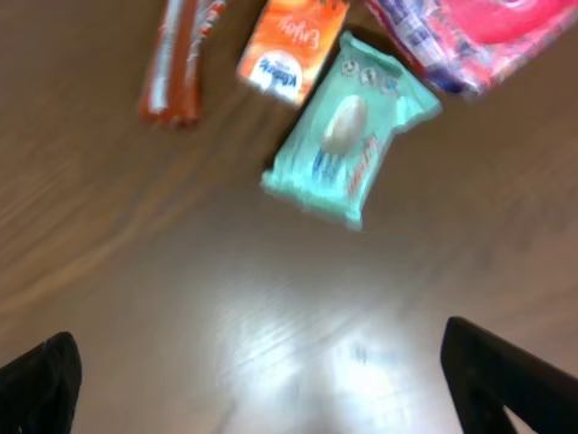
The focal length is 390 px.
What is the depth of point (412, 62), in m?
0.264
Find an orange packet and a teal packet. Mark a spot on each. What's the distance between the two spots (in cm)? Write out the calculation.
Orange packet: pixel (300, 23), depth ≈ 26.0 cm
Teal packet: pixel (372, 101), depth ≈ 26.0 cm
Gap in the image plane ≈ 7.1 cm
Depth gap = 26.0 - 26.0 = 0.0 cm
Straight-line distance = √(gap in the image plane² + depth gap²) = √(7.1² + 0.0²) = 7.1 cm
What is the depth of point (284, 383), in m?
0.355
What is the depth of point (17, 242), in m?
0.346
